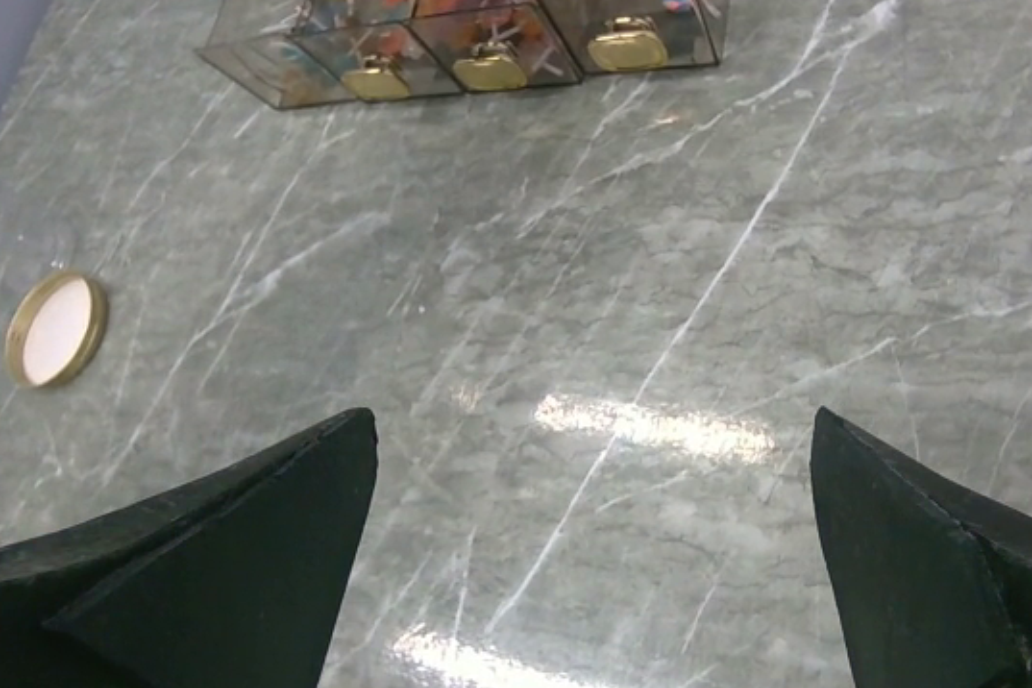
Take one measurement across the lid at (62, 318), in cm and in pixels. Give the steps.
True size ≈ 8.6 cm
Opposite edges: (28, 387), (84, 275)
Size in pixels = √((84 - 28)² + (387 - 275)²) = 125 px
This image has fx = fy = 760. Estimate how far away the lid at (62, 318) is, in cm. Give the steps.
Distance = focal length × true size / size in pixels = 760 × 8.6 / 125 = 52.3 cm
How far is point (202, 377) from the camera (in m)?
0.47
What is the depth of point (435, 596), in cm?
36.4
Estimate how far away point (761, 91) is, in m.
0.38
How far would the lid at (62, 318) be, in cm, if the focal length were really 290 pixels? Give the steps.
Distance = focal length × true size / size in pixels = 290 × 8.6 / 125 = 20.0 cm
